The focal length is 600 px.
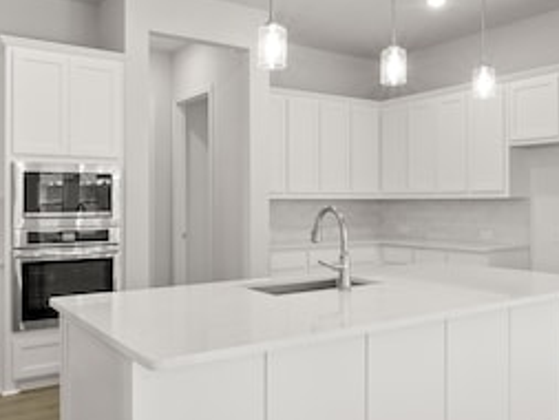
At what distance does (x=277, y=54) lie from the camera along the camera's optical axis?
243cm

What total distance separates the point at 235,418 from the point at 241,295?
2.07 ft

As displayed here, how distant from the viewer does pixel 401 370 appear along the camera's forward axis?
7.79 feet

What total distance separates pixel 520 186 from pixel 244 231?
2.45 meters

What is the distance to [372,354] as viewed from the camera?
2.28 metres

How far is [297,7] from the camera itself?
4.94 metres

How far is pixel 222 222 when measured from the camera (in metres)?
5.23

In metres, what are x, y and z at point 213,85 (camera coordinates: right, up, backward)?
(-0.61, 1.15, -5.45)

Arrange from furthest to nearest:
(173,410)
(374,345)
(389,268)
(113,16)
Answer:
(113,16) → (389,268) → (374,345) → (173,410)

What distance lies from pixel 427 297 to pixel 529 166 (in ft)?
10.6

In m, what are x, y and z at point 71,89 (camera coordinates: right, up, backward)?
(-1.44, 0.83, -4.08)

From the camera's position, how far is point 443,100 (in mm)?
5534

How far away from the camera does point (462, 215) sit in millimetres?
5853

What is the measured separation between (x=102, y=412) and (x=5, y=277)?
2.31 metres

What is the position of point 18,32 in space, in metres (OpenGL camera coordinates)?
(-1.96, 1.34, -4.43)

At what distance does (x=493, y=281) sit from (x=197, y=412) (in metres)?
1.67

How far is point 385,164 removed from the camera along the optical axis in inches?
242

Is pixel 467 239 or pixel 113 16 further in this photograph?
pixel 467 239

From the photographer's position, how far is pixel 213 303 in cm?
229

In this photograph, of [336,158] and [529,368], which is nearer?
[529,368]

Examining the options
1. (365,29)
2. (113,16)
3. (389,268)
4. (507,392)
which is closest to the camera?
(507,392)

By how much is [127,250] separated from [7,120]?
1.19 metres

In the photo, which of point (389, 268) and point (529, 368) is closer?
point (529, 368)
